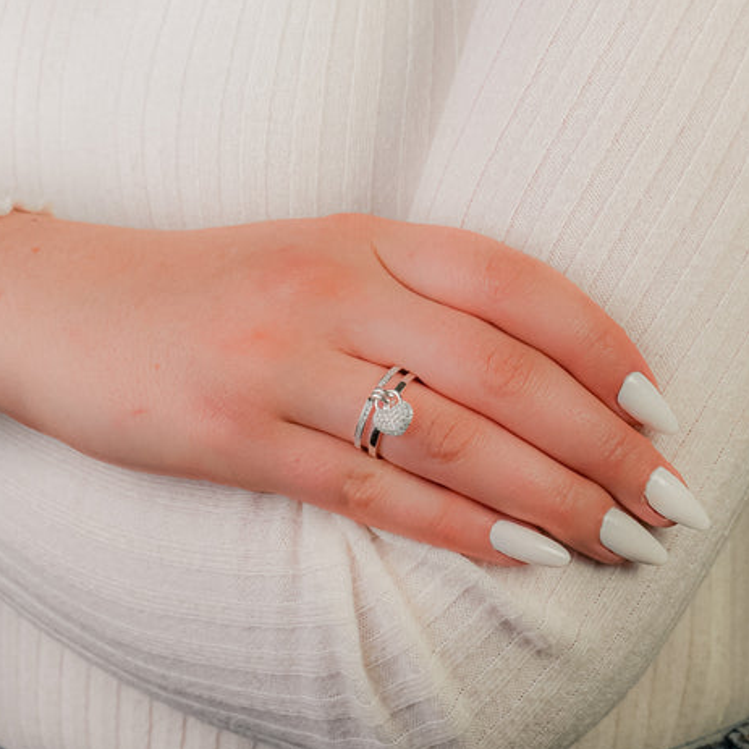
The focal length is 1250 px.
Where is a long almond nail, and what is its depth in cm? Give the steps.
Position in the image: (528, 545)
Edge pixels: (490, 531), (568, 562)
Apparent size = sqrt((568 - 490)**2 + (562 - 531)**2) = 84 px
Actual size ~ 1.8 cm
Distance from the camera = focal length * actual size / apparent size = 1250 * 1.8 / 84 = 26.8 cm
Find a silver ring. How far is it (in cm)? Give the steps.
Position in the image: (385, 411)
Edge pixels: (364, 450), (406, 369)
Apparent size = sqrt((406 - 364)**2 + (450 - 369)**2) = 91 px
Actual size ~ 1.9 cm
Distance from the camera = focal length * actual size / apparent size = 1250 * 1.9 / 91 = 26.1 cm
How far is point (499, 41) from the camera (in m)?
0.286
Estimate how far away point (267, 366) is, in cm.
27.2
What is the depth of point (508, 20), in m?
0.285
